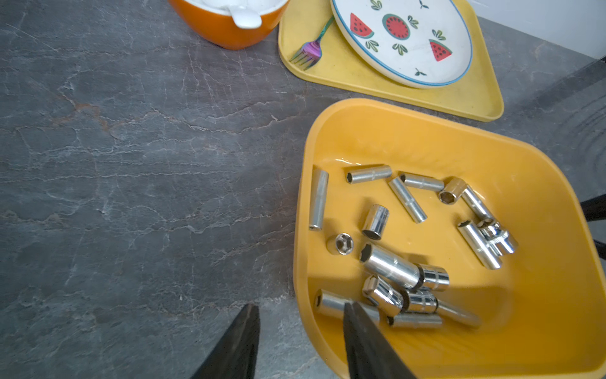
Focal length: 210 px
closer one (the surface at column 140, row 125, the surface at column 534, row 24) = the surface at column 140, row 125
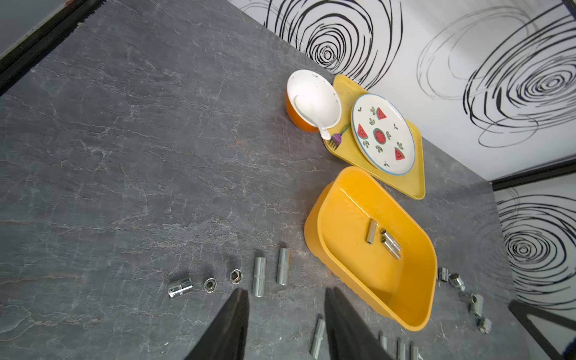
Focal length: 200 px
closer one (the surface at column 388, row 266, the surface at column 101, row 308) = the surface at column 101, row 308
